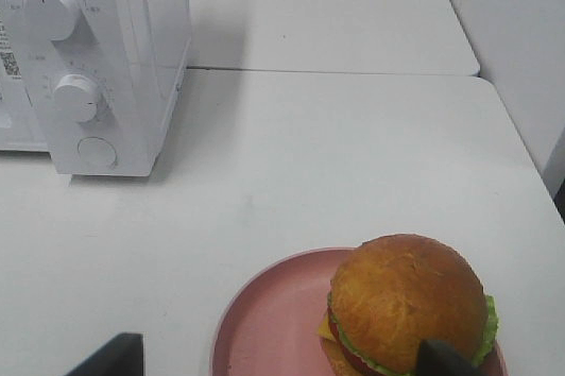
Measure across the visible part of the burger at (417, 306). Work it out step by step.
Physical size ~ 11.7 cm
Endpoints: (331, 366), (472, 269)
Apparent size = sqrt((472 - 331)**2 + (366 - 269)**2) = 171 px
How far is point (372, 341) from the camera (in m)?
0.33
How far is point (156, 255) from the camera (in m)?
0.47
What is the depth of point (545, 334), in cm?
41.7
